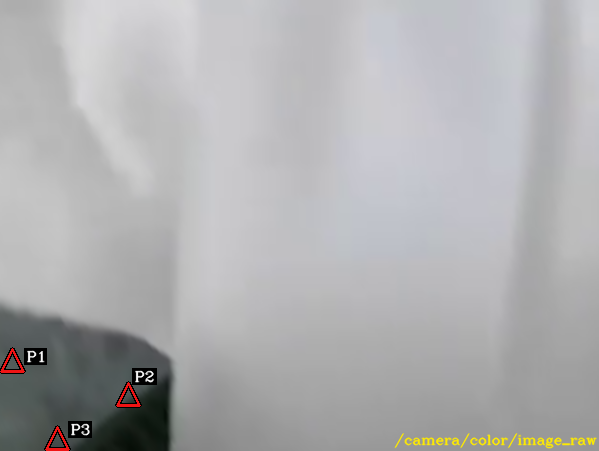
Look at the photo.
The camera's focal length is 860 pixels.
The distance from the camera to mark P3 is 17.3 centimeters.
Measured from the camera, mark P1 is 16.1 centimeters away.
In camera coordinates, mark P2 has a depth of 15.6 centimeters.
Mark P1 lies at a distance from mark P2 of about 2.3 centimeters.
